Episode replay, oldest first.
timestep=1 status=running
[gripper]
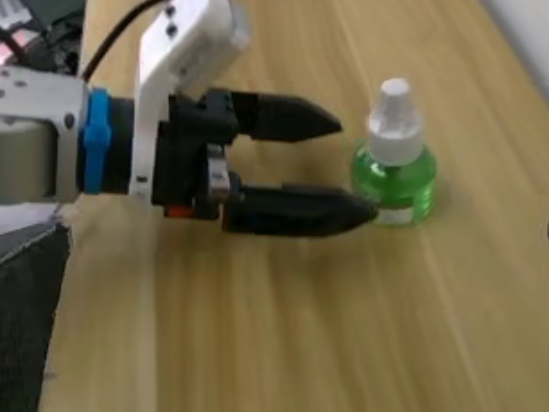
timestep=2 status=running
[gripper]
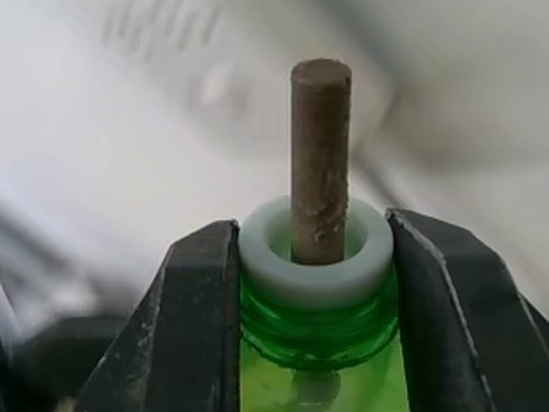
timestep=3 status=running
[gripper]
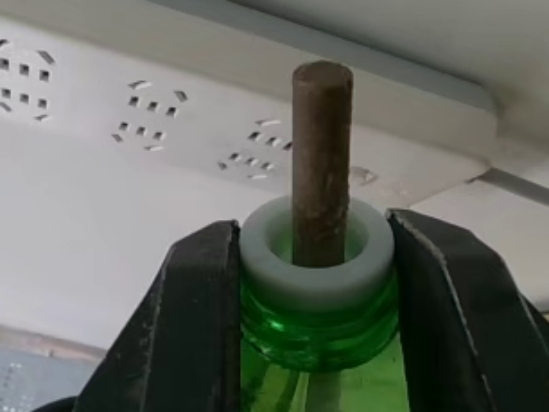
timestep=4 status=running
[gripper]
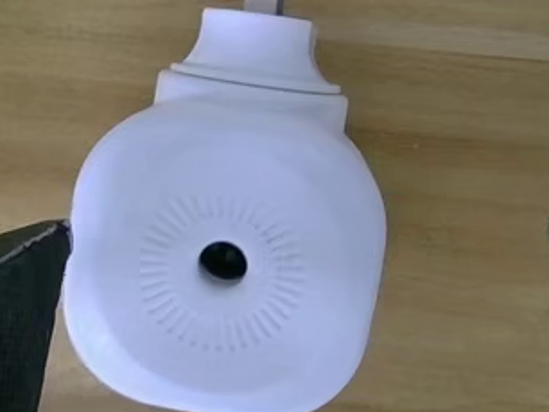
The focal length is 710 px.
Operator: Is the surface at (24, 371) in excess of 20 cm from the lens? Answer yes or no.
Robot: no
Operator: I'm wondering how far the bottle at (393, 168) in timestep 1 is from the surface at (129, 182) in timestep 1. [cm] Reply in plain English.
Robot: The bottle at (393, 168) in timestep 1 lies at a distance from the surface at (129, 182) in timestep 1 of about 13.7 cm.
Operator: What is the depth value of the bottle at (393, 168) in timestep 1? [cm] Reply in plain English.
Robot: Seen from the camera, the bottle at (393, 168) in timestep 1 lies at a depth of 37.0 cm.
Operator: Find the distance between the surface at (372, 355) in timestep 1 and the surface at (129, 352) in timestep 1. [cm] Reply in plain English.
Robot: The actual distance between the surface at (372, 355) in timestep 1 and the surface at (129, 352) in timestep 1 is close to 12.2 cm.
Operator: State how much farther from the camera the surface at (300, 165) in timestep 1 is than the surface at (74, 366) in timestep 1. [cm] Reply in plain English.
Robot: Measured from the camera, the surface at (300, 165) in timestep 1 sits behind the surface at (74, 366) in timestep 1 by 6.9 cm.
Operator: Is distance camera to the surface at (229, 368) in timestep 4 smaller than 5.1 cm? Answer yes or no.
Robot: no
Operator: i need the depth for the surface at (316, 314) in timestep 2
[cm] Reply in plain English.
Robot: The surface at (316, 314) in timestep 2 lies at roughly 8.9 cm from the camera.
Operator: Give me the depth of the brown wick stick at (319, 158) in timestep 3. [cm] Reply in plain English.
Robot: The range from the camera to the brown wick stick at (319, 158) in timestep 3 is 8.6 cm.
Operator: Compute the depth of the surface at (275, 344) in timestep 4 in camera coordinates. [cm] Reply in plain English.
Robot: The z-distance from the camera to the surface at (275, 344) in timestep 4 is 11.2 cm.
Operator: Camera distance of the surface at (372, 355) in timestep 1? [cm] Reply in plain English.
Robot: The surface at (372, 355) in timestep 1 lies at roughly 34.3 cm from the camera.
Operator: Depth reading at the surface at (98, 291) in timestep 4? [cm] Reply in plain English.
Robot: Along the camera's viewing axis, the surface at (98, 291) in timestep 4 is 11.1 cm out.
